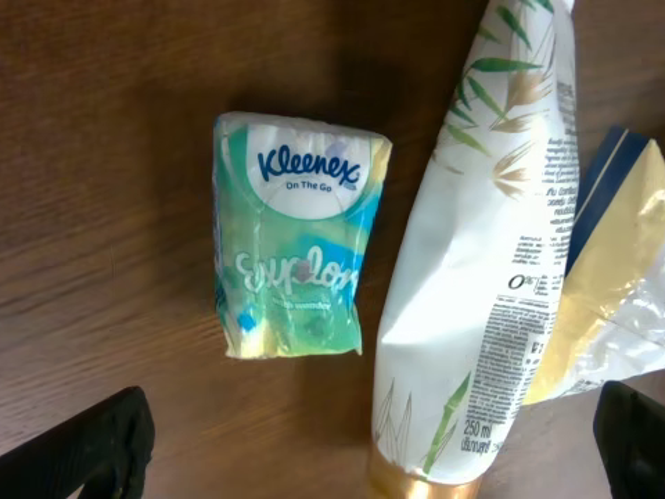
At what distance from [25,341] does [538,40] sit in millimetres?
184

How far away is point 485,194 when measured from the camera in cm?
13.4

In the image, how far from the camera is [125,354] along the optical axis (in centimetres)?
16.7

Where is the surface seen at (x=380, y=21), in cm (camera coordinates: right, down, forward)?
(1.6, -7.7, 15.1)

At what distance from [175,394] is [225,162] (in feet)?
0.336

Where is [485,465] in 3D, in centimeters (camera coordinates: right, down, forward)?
(5.9, 8.3, 16.6)

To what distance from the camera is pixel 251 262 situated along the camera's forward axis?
13.0cm

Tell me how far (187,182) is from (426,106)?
0.290 ft

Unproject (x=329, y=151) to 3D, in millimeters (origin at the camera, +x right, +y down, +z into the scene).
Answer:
(-1, -26, 119)

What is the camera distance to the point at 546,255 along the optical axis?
142mm

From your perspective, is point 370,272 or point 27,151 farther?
point 370,272

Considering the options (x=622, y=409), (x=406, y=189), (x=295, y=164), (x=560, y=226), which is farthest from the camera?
(x=406, y=189)

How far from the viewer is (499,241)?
139 mm

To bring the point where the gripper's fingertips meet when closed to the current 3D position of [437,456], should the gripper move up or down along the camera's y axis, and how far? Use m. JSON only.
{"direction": "down", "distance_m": 0.043}

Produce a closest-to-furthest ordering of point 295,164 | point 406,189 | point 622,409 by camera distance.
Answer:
point 622,409 < point 295,164 < point 406,189

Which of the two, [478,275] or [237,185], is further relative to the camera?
[478,275]

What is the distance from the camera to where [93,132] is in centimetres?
14.2

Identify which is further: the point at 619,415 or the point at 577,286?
the point at 577,286

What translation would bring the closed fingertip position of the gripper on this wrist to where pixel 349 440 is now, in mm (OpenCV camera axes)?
(0, 53, 110)

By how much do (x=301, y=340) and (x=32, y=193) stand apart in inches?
3.64

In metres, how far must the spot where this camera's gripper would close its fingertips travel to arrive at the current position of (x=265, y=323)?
0.056

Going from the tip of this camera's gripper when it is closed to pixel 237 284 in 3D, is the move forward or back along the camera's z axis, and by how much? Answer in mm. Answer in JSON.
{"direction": "forward", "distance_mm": 39}

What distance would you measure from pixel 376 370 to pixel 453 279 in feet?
0.166

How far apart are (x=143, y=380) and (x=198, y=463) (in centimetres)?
4.6

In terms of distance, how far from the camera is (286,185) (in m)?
0.121

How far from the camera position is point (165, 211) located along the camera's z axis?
15.5 cm

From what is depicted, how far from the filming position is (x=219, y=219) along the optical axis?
127 mm
